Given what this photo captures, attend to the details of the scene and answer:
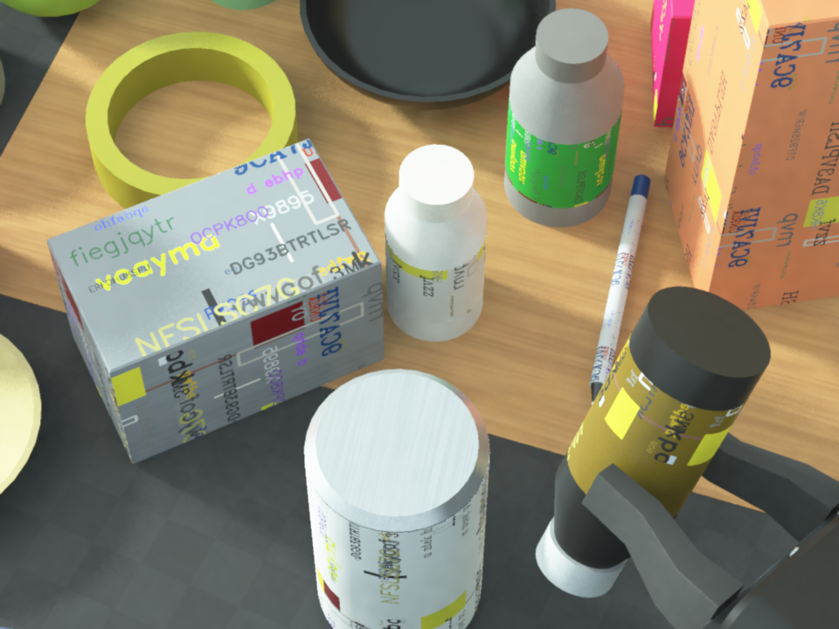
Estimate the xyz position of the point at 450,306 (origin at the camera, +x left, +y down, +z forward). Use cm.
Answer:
(-1.3, -0.4, 85.2)

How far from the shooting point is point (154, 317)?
2.594 feet

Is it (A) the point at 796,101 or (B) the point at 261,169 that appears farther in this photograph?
(B) the point at 261,169

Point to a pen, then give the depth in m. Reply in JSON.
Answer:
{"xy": [620, 284], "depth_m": 0.881}

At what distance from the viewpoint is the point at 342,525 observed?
705 millimetres

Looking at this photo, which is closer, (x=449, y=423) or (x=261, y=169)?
(x=449, y=423)

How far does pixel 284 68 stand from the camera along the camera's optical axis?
0.957 meters

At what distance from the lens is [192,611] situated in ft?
2.646

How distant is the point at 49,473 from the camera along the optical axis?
840mm

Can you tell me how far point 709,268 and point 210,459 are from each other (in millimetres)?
228

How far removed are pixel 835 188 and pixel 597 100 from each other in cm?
10.7

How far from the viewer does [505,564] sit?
32.19 inches

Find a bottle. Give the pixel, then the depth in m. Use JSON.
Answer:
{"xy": [435, 245], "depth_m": 0.816}

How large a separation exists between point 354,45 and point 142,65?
0.337 feet

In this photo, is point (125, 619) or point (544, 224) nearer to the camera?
point (125, 619)

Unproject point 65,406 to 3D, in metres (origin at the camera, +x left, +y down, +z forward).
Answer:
(0.152, 0.040, 0.857)

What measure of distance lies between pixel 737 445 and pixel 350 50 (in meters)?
0.347

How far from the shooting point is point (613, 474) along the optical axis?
0.654m

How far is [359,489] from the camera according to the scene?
2.294 ft
